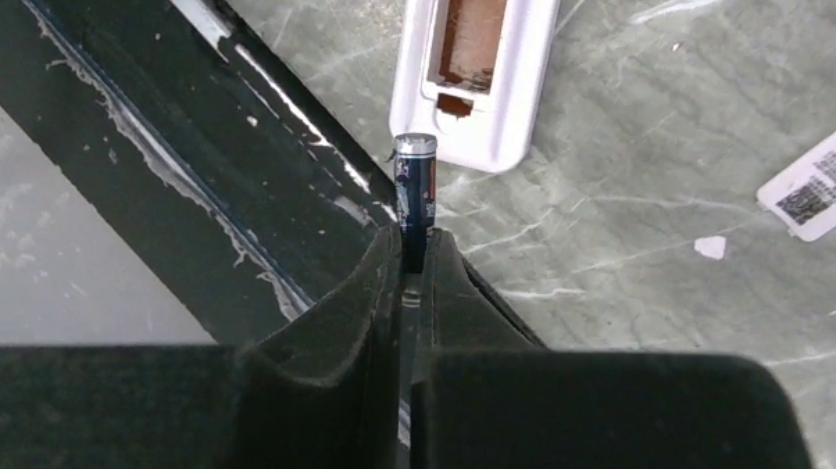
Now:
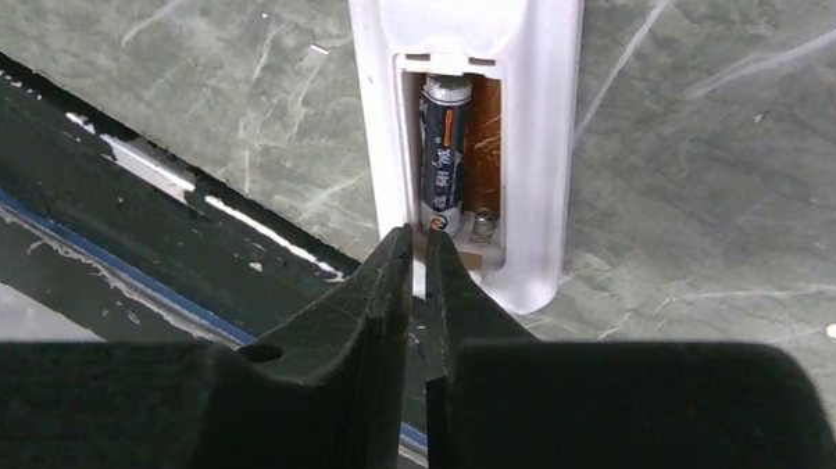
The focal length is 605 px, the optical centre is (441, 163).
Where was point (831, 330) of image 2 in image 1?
[697, 244]
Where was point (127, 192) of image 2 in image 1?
[167, 29]
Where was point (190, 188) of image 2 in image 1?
[227, 34]
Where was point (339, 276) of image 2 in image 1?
[322, 142]
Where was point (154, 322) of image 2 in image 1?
[132, 162]
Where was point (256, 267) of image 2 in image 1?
[252, 121]
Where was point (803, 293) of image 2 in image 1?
[683, 205]
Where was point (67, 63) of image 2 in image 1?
out of view
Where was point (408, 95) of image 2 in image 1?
out of view
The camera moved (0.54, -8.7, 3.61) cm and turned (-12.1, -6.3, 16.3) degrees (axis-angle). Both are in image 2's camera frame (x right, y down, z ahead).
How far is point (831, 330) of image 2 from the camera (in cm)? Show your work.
Match in image 1: (697, 244)
Lens distortion: small
Corrected for the turn = (697, 244) rotated by (12.1, 6.3, -16.3) degrees = (776, 28)
Disparity in y = 28 - 330 = -302 px
Pixels from centre = 28 - 163 = -135 px
Depth = (focal length * move down - pixels from centre * move ahead) / disparity = (605 * (-8.7) - (-135) * 3.61) / (-302) = (-5263.5 - (-487.35)) / (-302) = -4776.15 / (-302) = 15.8 cm
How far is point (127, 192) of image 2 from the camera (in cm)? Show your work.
Match in image 1: (167, 29)
Lens distortion: small
Corrected for the turn = (167, 29) rotated by (12.1, 6.3, -16.3) degrees = (186, -25)
Disparity in y = -25 - 192 = -217 px
Pixels from centre = -25 - 163 = -188 px
Depth = (focal length * move down - pixels from centre * move ahead) / disparity = (605 * (-8.7) - (-188) * 3.61) / (-217) = (-5263.5 - (-678.68)) / (-217) = -4584.82 / (-217) = 21.1 cm
